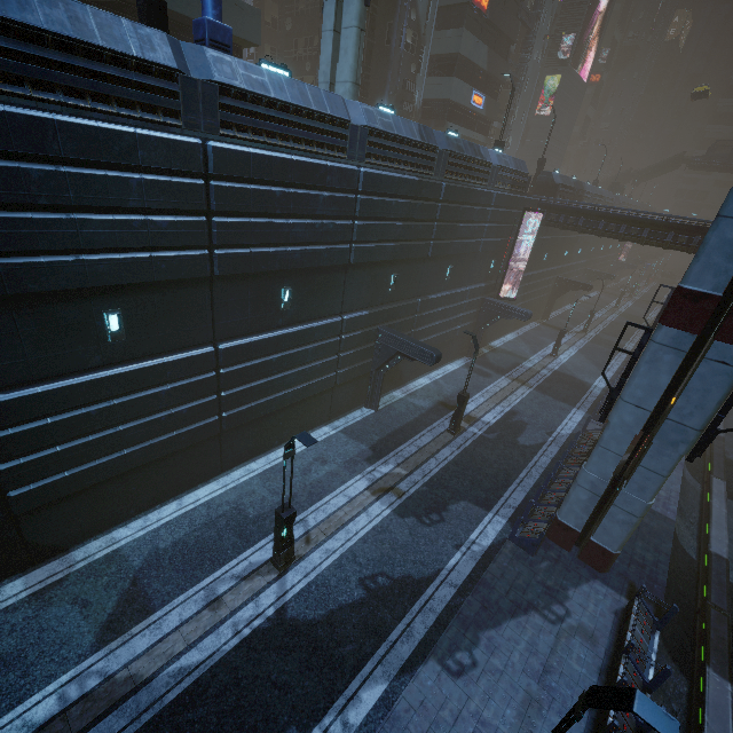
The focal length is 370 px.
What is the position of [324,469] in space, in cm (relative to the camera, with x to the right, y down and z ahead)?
(-186, 455, 1627)

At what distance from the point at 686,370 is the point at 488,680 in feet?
34.1

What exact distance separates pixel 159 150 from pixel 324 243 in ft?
20.8

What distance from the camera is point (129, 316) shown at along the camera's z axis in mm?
10188

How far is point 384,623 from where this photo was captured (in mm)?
10953

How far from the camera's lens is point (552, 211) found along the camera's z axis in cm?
2761

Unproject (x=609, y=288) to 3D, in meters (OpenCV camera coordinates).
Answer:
(43.33, -13.97, 65.25)

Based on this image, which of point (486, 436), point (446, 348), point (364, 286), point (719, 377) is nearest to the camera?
point (719, 377)

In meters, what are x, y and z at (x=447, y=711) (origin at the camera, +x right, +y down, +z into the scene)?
(2.05, 8.77, 9.31)

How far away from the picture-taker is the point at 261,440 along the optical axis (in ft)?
53.0

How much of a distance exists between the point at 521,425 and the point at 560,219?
16.1 m

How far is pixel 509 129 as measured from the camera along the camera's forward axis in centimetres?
4038

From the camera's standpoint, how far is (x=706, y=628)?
12594mm

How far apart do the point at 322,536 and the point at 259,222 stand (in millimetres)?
10988

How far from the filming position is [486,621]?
450 inches

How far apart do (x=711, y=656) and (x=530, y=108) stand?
58.9 m

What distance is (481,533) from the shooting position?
1436 cm

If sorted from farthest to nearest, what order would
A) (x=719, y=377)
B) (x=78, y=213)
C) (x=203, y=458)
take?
(x=203, y=458), (x=719, y=377), (x=78, y=213)

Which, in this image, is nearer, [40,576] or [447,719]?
[447,719]

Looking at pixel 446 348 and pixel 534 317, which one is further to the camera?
pixel 534 317

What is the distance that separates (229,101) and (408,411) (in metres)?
16.2

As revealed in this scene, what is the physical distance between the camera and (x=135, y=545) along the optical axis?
12.0 m

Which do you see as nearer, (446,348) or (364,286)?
(364,286)
